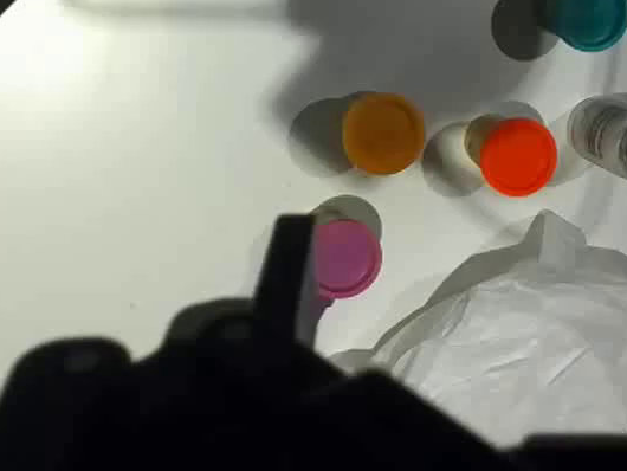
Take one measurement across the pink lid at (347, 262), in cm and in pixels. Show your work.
Actual size: about 4.8 cm
Endpoints: (347, 220), (347, 297)
Size in the image = 297 - 220 = 77 px
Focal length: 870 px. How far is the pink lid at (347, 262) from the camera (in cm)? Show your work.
Depth = focal length * actual size / size in the image = 870 * 4.8 / 77 = 54.2 cm
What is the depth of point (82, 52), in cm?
52.6
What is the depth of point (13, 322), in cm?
54.8
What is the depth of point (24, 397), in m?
0.101
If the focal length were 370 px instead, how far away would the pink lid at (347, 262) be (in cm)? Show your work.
Depth = focal length * actual size / size in the image = 370 * 4.8 / 77 = 23.1 cm
